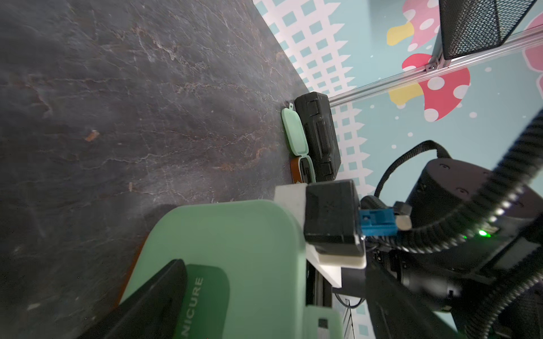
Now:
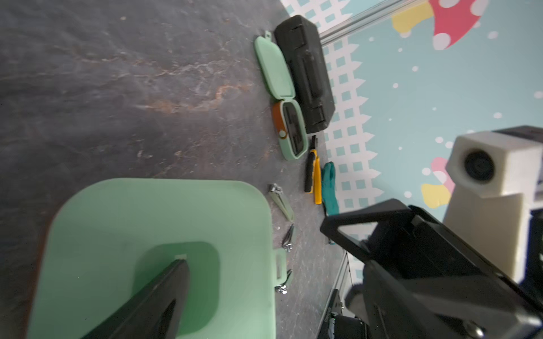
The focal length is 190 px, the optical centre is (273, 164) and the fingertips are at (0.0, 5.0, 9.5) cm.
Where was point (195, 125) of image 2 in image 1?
[242, 179]
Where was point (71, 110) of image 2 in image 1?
[185, 172]
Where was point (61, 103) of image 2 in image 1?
[181, 168]
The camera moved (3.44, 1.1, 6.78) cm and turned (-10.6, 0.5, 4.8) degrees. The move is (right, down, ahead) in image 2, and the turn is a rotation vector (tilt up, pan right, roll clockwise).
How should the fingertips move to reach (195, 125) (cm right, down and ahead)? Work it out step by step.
Match in image 1: (242, 179)
Lens distortion: small
With the camera's turn undone = (242, 179) rotated by (10.6, -0.5, -4.8) degrees = (240, 146)
Parallax in x = 240 - 195 = 45 px
Pixels from centre = 240 - 273 = -33 px
Depth = (focal length * move right - pixels from centre * move ahead) / parallax = (190 * 3.44 - (-33) * 6.78) / 45 = (653.6 - (-223.74)) / 45 = 877.34 / 45 = 19.5 cm
Right of the camera: about -8.0 cm
Down from the camera: about -3.8 cm
Offset = (right, down, depth) - fingertips = (-8.0, -3.8, 19.5) - (0.0, 5.0, 9.5) = (-8.0, -8.8, 10.0) cm
Between the fingers? no
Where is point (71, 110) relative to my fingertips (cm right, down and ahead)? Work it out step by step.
Match in image 1: (185, 172)
Lens distortion: small
With the camera's turn undone = (185, 172) rotated by (10.6, -0.5, -4.8) degrees = (182, 144)
Parallax in x = 182 - 71 = 111 px
Pixels from centre = 182 - 273 = -91 px
Depth = (focal length * move right - pixels from centre * move ahead) / parallax = (190 * 3.44 - (-91) * 6.78) / 111 = (653.6 - (-616.98)) / 111 = 1270.58 / 111 = 11.4 cm
Right of the camera: about -12.2 cm
Down from the camera: about -3.1 cm
Offset = (right, down, depth) - fingertips = (-12.2, -3.1, 11.4) - (0.0, 5.0, 9.5) = (-12.2, -8.1, 1.9) cm
Between the fingers? no
